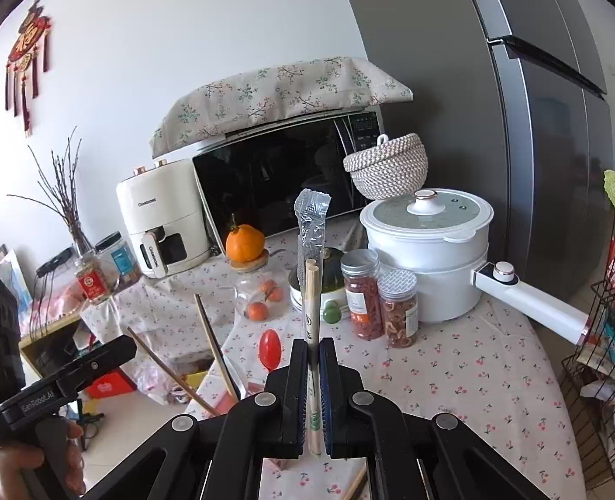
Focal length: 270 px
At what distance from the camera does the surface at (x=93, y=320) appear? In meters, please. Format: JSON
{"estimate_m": 0.610}
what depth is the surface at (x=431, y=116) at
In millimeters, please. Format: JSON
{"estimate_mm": 619}
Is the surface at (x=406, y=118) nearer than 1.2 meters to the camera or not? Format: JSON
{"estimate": true}
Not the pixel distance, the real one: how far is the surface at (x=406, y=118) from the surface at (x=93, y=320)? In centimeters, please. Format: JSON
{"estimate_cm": 114.4}
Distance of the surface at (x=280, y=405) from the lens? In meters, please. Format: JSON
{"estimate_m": 0.071}
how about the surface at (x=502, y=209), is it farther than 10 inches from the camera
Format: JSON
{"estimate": true}
